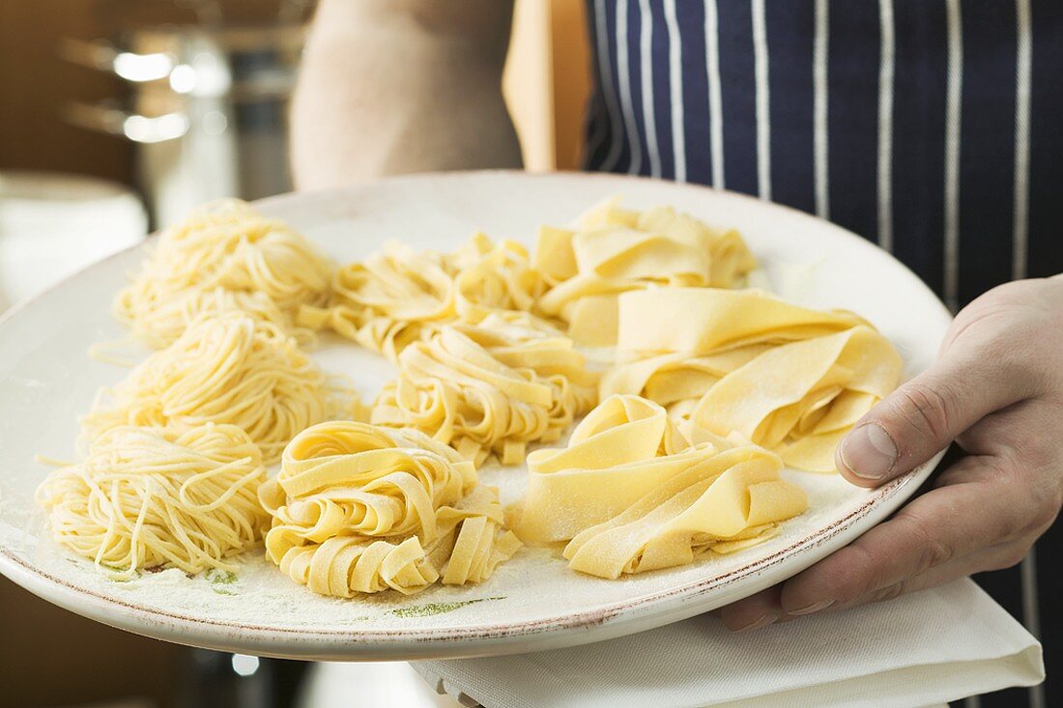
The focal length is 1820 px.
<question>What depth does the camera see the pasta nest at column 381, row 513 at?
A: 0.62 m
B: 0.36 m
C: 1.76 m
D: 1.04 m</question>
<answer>A</answer>
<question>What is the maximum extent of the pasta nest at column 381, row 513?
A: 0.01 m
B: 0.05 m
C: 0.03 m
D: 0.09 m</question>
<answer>D</answer>
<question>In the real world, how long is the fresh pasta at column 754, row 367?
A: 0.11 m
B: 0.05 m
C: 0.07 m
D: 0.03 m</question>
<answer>A</answer>
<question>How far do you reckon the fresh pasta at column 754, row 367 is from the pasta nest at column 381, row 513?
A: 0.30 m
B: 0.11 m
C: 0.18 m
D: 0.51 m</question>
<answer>C</answer>
